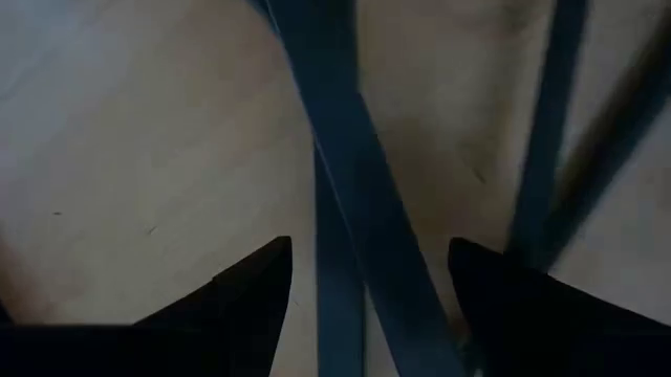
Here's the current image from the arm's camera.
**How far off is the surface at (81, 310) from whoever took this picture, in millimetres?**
Depth: 168 millimetres.

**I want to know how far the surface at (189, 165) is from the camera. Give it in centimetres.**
The camera is 15.1 centimetres from the surface at (189, 165).

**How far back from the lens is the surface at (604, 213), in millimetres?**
I'd estimate 131 millimetres.

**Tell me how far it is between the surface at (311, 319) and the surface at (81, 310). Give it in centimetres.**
I'd say 11.8 centimetres.

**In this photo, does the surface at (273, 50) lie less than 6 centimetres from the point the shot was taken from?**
no

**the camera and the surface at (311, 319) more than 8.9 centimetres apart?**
yes

